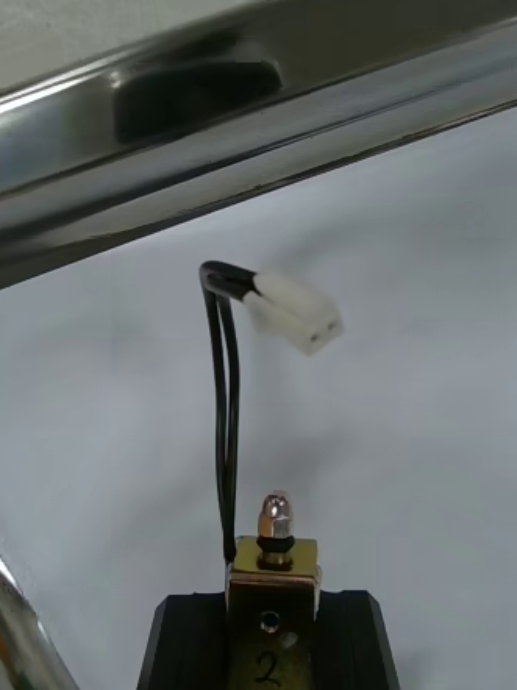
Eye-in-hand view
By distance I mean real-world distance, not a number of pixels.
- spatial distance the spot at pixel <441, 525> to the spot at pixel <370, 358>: 4.2 cm
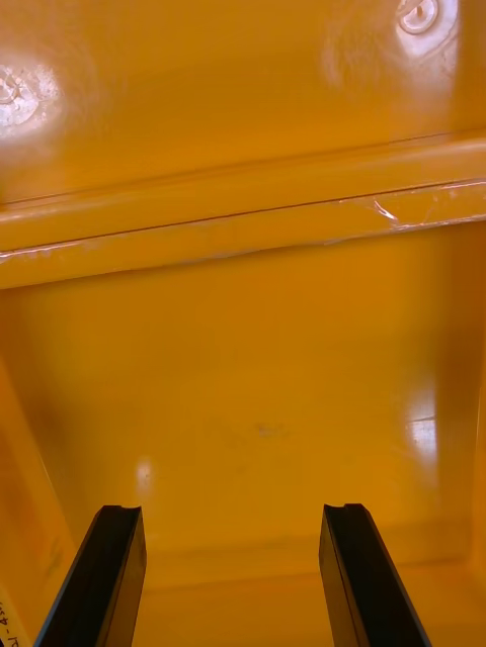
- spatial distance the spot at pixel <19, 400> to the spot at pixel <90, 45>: 21.1 cm
